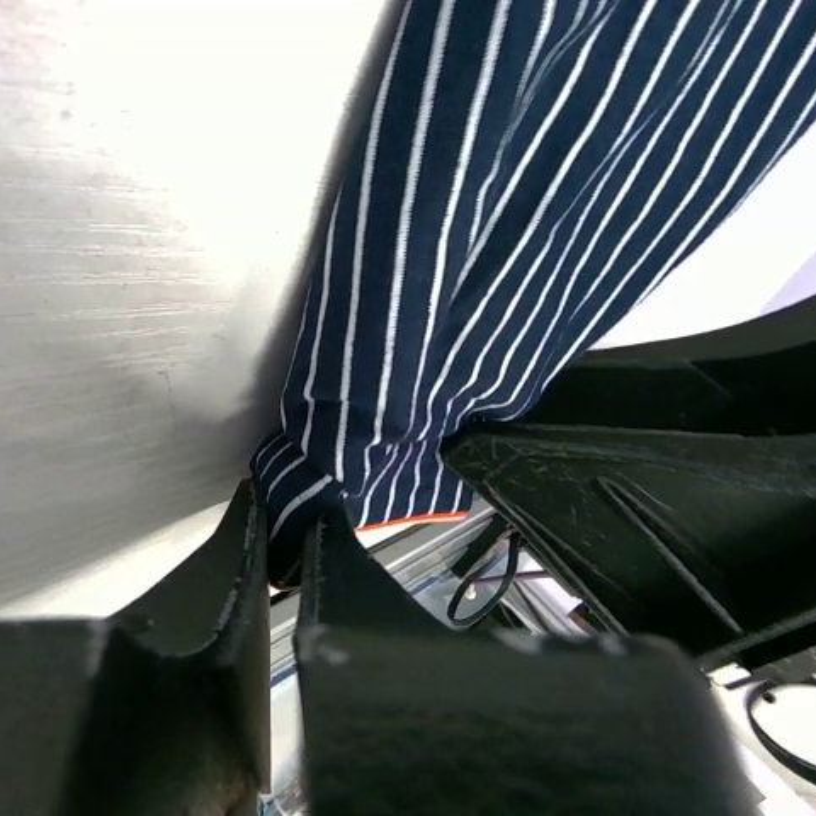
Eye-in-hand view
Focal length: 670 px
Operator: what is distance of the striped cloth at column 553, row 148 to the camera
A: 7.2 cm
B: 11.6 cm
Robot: B
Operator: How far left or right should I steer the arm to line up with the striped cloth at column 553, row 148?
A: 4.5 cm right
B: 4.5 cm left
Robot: A
